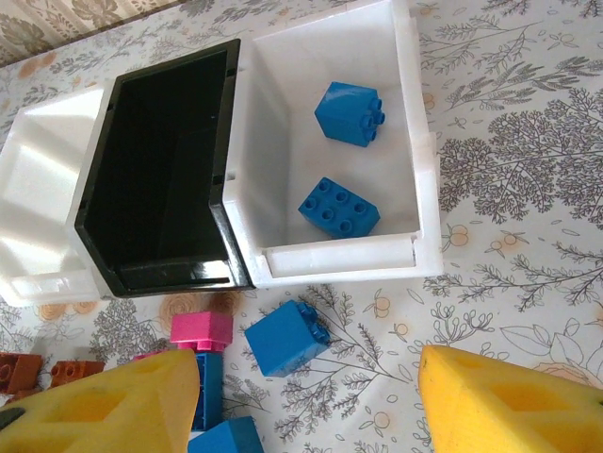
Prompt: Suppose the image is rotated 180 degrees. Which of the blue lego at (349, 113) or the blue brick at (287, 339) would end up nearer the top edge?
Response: the blue brick

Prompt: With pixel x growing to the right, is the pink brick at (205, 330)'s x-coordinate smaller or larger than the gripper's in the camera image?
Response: smaller

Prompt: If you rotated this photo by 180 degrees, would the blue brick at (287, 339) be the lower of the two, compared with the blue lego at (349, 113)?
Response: no

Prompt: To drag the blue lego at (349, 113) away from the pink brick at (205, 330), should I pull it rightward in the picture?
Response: yes

